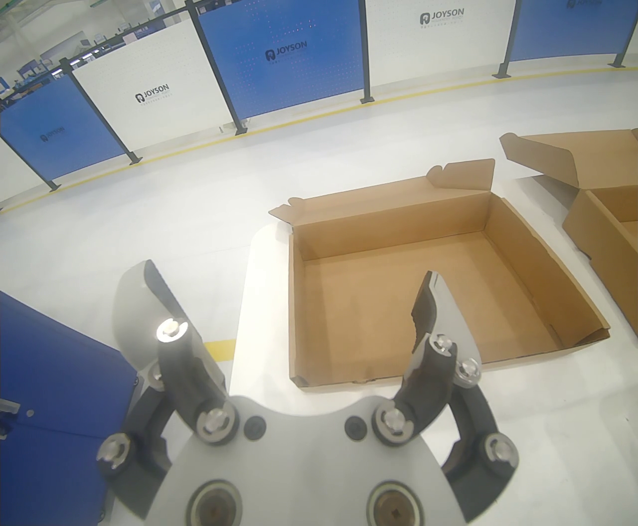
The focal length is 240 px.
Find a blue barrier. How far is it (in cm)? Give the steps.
Pixel: (280, 54)
Edge pixels: (217, 65), (359, 30)
Size in the image = √((359 − 217)² + (65 − 30)²) = 146 px
Actual size ≈ 143.9 cm
Distance = focal length × actual size ÷ size in the image = 240 × 143.9 ÷ 146 = 236.5 cm
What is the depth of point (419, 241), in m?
0.394
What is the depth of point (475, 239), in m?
0.373
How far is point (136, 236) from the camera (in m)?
1.925
